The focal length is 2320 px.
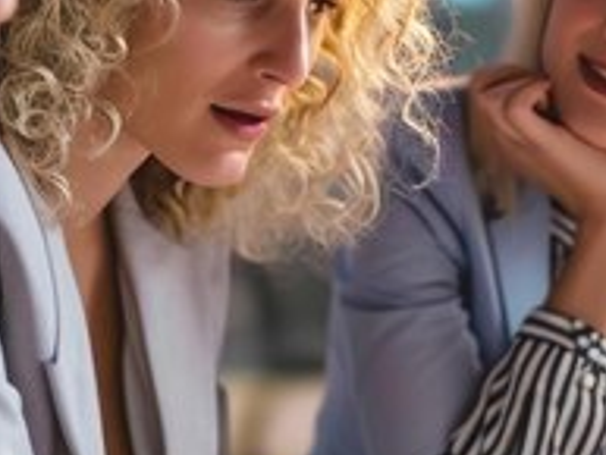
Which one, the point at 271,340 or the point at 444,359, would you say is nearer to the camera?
the point at 444,359

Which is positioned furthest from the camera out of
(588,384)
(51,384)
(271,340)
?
(271,340)

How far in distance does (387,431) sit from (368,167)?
0.28 meters

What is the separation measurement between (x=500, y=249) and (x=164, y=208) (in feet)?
1.40

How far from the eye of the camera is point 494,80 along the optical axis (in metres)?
2.58

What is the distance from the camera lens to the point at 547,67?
2610mm

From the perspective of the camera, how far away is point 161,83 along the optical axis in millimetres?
2136

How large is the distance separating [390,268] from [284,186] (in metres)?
0.16

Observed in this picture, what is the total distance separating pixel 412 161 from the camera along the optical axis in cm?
257

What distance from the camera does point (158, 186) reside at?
2304 mm

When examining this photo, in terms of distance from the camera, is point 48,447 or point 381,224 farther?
point 381,224

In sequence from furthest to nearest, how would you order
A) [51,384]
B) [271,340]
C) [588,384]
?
[271,340]
[588,384]
[51,384]

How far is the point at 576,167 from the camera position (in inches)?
97.5

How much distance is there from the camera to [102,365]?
88.1 inches

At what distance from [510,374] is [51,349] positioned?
56 centimetres

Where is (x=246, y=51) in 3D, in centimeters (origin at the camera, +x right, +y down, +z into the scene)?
(-5, -16, 213)

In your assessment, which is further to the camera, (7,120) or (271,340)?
(271,340)

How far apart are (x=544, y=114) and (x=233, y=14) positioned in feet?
1.88

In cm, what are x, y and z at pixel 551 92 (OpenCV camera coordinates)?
(28, -15, 260)

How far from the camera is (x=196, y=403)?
2230 millimetres

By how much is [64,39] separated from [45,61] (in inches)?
1.0

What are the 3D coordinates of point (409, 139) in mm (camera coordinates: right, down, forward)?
(119, -98, 2577)

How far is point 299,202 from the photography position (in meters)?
2.41
